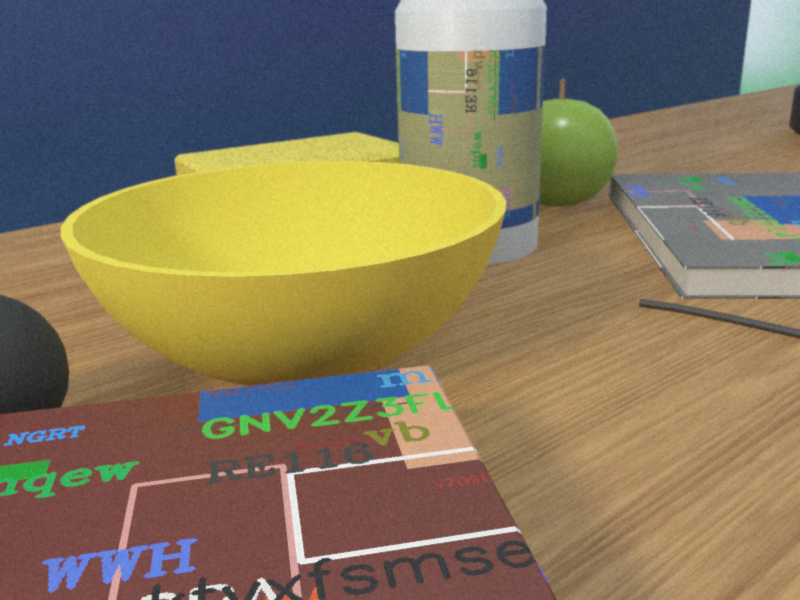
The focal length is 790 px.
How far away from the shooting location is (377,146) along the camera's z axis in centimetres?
41.7

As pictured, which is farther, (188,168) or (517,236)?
(188,168)

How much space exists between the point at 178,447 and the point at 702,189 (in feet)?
1.05

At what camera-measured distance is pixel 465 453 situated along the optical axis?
6.05 inches

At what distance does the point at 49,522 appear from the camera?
13.7 cm

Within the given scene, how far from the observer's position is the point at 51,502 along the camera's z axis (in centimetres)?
14.2

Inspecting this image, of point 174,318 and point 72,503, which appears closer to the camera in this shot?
point 72,503

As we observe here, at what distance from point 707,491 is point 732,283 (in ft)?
0.43

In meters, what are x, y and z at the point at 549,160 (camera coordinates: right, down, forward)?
(0.074, -0.069, 0.390)

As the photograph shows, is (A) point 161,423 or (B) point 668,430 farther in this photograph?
(B) point 668,430

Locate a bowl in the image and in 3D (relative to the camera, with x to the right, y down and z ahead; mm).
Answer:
(284,236), at (-44, -24, 303)

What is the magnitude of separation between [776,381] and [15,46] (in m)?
0.56

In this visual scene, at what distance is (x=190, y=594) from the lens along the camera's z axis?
119 millimetres

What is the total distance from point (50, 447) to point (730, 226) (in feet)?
0.92

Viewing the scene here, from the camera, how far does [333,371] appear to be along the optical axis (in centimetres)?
21.4

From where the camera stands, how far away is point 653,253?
340 mm

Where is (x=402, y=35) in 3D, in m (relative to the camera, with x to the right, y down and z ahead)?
(0.001, -0.107, 0.319)

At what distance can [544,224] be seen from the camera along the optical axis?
1.280ft
